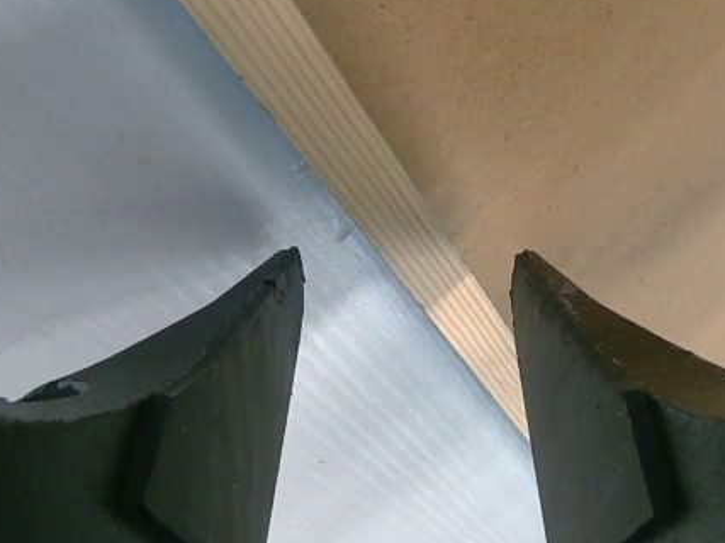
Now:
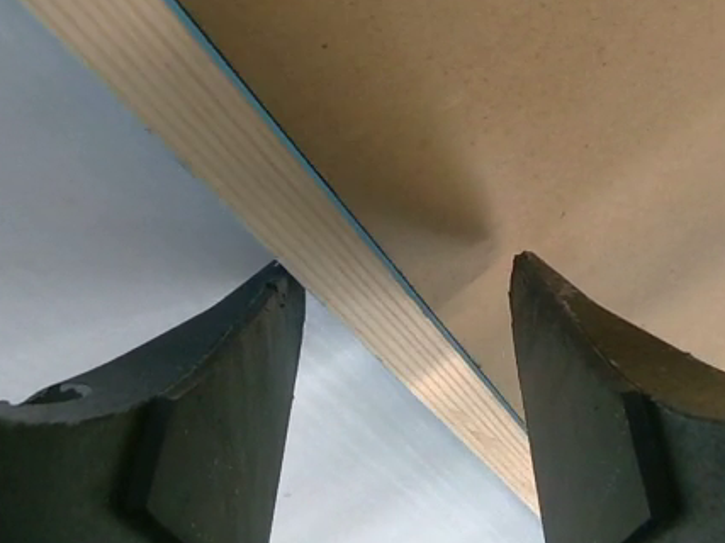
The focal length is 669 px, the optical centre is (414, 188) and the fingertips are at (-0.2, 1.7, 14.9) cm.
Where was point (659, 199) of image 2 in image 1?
[655, 154]
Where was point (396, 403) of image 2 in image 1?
[424, 361]
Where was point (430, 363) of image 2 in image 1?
[465, 310]
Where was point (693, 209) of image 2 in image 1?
[683, 164]
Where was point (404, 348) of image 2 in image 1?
[443, 293]
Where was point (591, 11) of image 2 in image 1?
out of view
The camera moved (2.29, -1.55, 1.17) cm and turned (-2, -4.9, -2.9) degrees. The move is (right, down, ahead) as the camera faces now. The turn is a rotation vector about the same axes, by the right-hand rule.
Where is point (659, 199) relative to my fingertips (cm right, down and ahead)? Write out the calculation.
Match in image 1: (655, 154)
Lens distortion: small
Corrected for the turn = (655, 154) rotated by (2, 4.9, 2.9) degrees = (725, 143)
Parallax in x = 725 - 659 = 66 px
Pixels from centre = 725 - 414 = 311 px
Depth = (focal length · move right - pixels from centre · move ahead) / parallax = (669 · 2.29 - 311 · 1.17) / 66 = (1532.01 - 363.87) / 66 = 1168.14 / 66 = 17.7 cm
Right of the camera = (x - centre x) · depth / focal length = (659 - 414) · 17.7 / 669 = 6.5 cm
Down from the camera = (y - centre y) · depth / focal length = (199 - 188) · 17.7 / 669 = 0.3 cm
Offset = (right, down, depth) - fingertips = (6.5, 0.3, 17.7) - (-0.2, 1.7, 14.9) = (6.7, -1.4, 2.8) cm
Is that point where the fingertips would close? no
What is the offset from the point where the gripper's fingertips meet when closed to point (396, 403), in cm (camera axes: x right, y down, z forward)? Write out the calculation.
Match in image 1: (424, 361)
Lens distortion: small
Corrected for the turn = (424, 361) rotated by (2, 4.9, 2.9) degrees = (473, 339)
Parallax in x = 473 - 396 = 77 px
Pixels from centre = 473 - 414 = 59 px
Depth = (focal length · move right - pixels from centre · move ahead) / parallax = (669 · 2.29 - 59 · 1.17) / 77 = (1532.01 - 69.03) / 77 = 1462.98 / 77 = 19.0 cm
Right of the camera = (x - centre x) · depth / focal length = (396 - 414) · 19.0 / 669 = -0.5 cm
Down from the camera = (y - centre y) · depth / focal length = (403 - 188) · 19.0 / 669 = 6.1 cm
Offset = (right, down, depth) - fingertips = (-0.5, 6.1, 19.0) - (-0.2, 1.7, 14.9) = (-0.3, 4.4, 4.1) cm
Is that point where the fingertips would close? no
